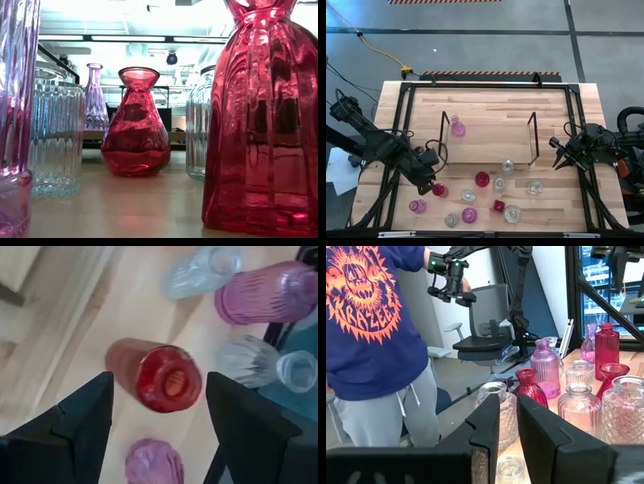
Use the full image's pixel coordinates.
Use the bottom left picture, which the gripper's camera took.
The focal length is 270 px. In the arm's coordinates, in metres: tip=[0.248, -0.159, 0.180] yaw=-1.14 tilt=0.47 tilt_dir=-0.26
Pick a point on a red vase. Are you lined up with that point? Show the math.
Red vase: pixel (154, 376)
Spot straight below the gripper: (95, 355)
Gap right in the picture ~ 0.023 m
Gap up in the picture ~ -0.007 m
Picture right, in the arm's axes = (cos(yaw), sin(yaw)) = (cos(-1.14), sin(-1.14)) = (0.418, -0.909)
Picture up, in the arm's axes = (-sin(yaw), cos(yaw)) = (0.909, 0.418)
Move = gap right * picture right + gap up * picture up = 0.023 * (0.418, -0.909) + (-0.007) * (0.909, 0.418) = (0.003, -0.024) m
New position = tip + move = (0.248, -0.159) + (0.003, -0.024) = (0.251, -0.183) m
Length of the move = sqrt(0.003**2 + (-0.024)**2) = 0.024 m
Lined up (within 0.02 m)? 0.024 >= 0.02, so no
